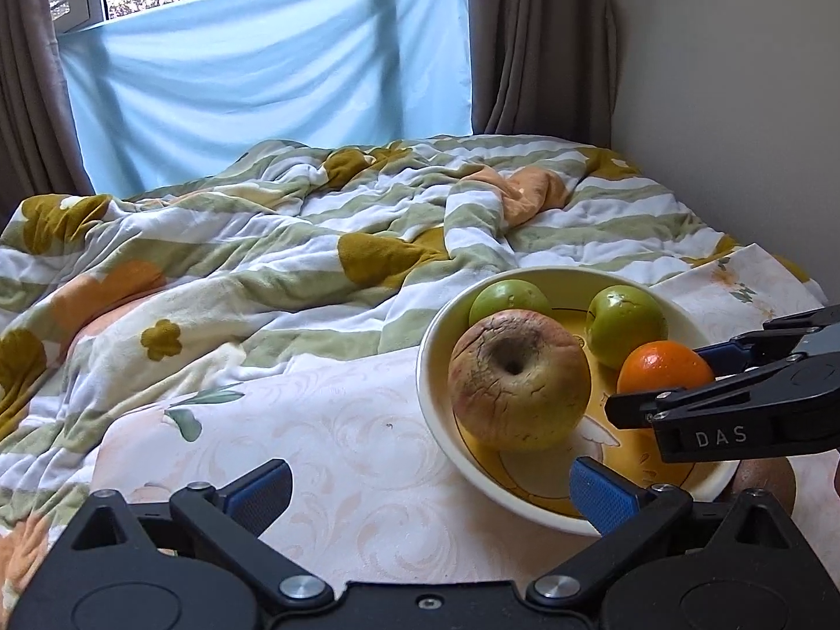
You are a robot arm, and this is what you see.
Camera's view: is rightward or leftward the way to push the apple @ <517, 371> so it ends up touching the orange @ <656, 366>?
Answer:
rightward
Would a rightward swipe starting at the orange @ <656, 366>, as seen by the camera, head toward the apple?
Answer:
no
